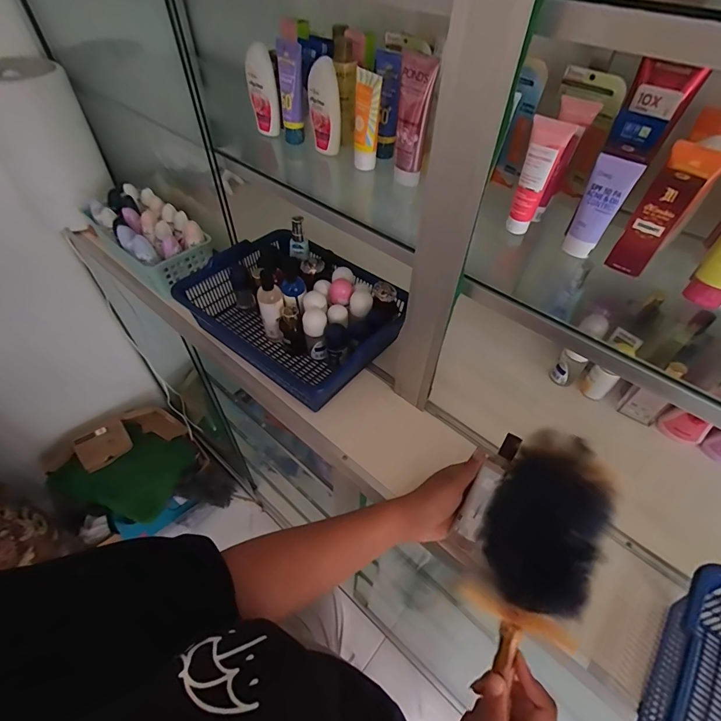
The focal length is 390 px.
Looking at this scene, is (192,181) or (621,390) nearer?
(621,390)

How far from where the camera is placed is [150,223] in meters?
0.762

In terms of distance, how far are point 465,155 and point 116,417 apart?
1482mm

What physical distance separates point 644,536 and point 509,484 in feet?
1.372

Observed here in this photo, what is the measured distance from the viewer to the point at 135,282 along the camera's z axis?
989 mm

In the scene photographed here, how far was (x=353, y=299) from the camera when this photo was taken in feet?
2.139

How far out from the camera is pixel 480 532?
0.454 m

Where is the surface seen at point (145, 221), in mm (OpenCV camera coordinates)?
(-417, -269, 759)

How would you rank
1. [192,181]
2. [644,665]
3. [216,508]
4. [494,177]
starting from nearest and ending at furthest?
[644,665]
[494,177]
[192,181]
[216,508]

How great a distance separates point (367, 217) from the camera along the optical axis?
67.5 centimetres

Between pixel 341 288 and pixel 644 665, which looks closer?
pixel 644 665

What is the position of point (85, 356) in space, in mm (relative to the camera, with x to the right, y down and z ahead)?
(-804, -13, 1145)

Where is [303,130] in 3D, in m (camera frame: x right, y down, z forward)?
(-0.096, -0.386, 0.655)

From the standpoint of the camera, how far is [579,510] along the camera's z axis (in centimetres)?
40.6

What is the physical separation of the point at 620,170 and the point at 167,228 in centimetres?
72.0

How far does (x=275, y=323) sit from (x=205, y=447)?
1015 millimetres

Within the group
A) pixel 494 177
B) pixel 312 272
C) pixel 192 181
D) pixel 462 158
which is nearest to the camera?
pixel 462 158

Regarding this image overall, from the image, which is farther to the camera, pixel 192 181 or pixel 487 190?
pixel 192 181

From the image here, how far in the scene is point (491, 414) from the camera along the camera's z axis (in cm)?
76.7

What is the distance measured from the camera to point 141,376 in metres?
1.356

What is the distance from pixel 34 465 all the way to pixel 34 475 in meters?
0.042

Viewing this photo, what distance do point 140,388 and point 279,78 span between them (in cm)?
115.0

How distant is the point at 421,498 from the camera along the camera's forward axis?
46.7cm
